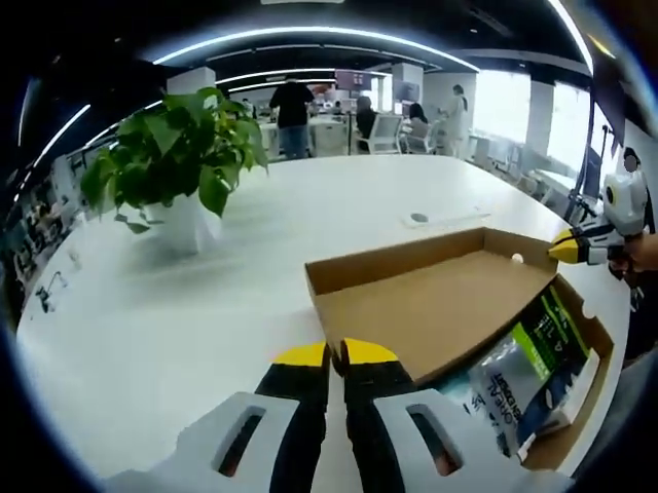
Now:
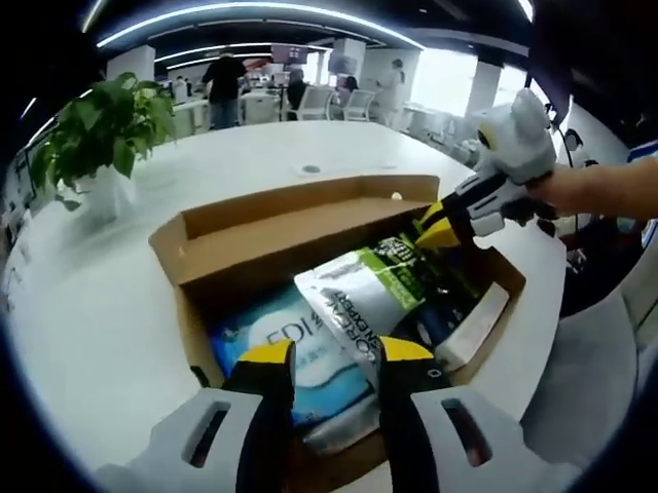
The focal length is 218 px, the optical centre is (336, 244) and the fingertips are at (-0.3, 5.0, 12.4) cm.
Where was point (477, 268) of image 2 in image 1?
[586, 335]
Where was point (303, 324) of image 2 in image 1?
[464, 407]
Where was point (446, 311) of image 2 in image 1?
[566, 376]
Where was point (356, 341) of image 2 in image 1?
[504, 415]
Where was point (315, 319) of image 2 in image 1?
[474, 403]
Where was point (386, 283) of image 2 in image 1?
[531, 359]
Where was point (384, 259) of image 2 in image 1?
[531, 334]
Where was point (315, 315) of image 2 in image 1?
[476, 399]
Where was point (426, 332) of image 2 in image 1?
[550, 397]
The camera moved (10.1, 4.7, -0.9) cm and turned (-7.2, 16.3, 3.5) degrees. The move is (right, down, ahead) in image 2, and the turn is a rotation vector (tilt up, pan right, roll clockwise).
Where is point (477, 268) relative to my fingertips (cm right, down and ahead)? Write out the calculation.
Same point in image 1: (586, 335)
Lens distortion: too large to triangulate
Estimated depth ≈ 22.2 cm
Right of the camera ≈ 17.0 cm
Down from the camera ≈ 2.9 cm
From the fingertips = (right, down, depth) - fingertips = (17.0, 2.9, 22.2) - (-0.3, 5.0, 12.4) = (17.3, -2.1, 9.8) cm
Would closing now pinch that exact spot? no
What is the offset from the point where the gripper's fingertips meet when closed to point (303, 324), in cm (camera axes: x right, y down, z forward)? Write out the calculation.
Same point in image 1: (464, 407)
Lens distortion: too large to triangulate
Estimated depth ≈ 16.7 cm
Right of the camera ≈ -2.7 cm
Down from the camera ≈ 6.4 cm
From the fingertips = (right, down, depth) - fingertips = (-2.7, 6.4, 16.7) - (-0.3, 5.0, 12.4) = (-2.4, 1.4, 4.3) cm
Would closing now pinch that exact spot? no
